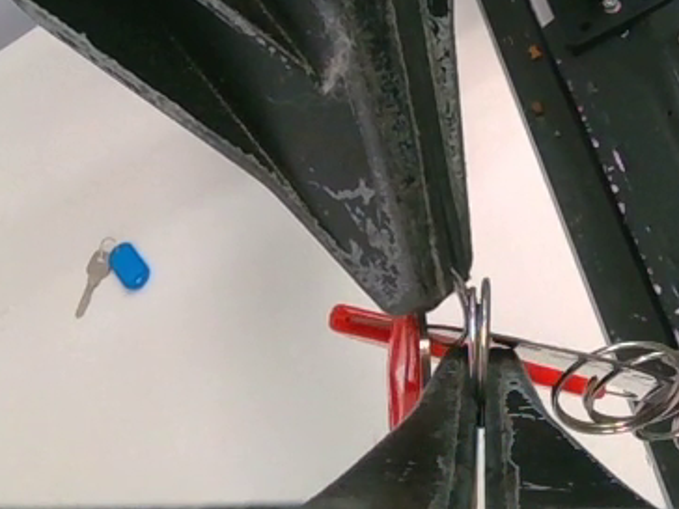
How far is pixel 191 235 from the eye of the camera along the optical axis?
2.018ft

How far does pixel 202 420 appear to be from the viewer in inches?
21.46

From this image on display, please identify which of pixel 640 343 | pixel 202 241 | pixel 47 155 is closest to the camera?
pixel 640 343

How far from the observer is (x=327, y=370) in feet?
1.655

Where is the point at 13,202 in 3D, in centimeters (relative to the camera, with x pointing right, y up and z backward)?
(-27.2, 4.4, -74.9)

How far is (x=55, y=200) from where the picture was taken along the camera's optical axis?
2.357 ft

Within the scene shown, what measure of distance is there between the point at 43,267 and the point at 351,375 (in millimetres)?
318

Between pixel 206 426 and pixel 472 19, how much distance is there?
1.066 feet

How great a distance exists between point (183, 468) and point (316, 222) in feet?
1.461

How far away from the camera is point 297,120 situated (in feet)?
0.381

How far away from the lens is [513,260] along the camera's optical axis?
461 mm

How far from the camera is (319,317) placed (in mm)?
523

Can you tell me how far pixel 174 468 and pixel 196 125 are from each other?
452mm

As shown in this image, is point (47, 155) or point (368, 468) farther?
point (47, 155)

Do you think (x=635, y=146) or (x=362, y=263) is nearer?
(x=362, y=263)

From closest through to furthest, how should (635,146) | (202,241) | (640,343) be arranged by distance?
(640,343) < (635,146) < (202,241)

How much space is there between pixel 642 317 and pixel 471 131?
0.172 meters

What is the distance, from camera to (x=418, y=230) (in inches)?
4.44

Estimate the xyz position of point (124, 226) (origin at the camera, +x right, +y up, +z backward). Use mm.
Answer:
(-162, 21, -660)

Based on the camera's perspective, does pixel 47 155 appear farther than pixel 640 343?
Yes

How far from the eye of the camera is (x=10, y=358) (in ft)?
2.207

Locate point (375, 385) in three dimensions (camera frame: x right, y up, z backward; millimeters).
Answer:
(23, -78, -481)

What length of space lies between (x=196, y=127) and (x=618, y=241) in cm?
34.9
